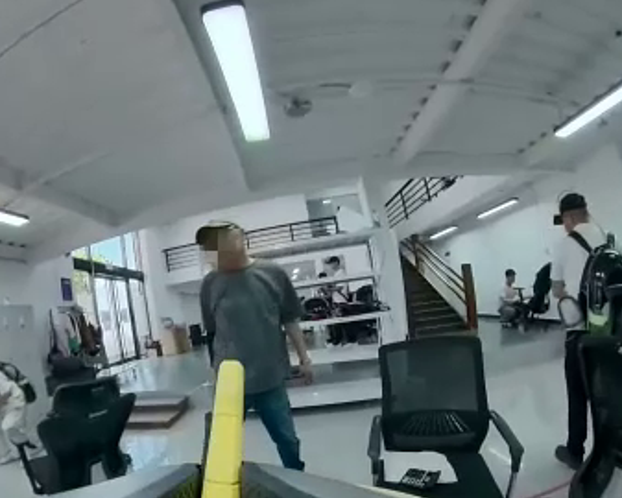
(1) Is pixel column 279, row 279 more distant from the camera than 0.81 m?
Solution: yep
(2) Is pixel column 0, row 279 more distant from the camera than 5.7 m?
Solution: nope
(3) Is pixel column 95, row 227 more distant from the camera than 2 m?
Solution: yep
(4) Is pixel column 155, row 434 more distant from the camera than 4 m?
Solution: nope
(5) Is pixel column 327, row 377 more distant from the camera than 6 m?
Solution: nope
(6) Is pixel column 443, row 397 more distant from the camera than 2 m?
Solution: nope
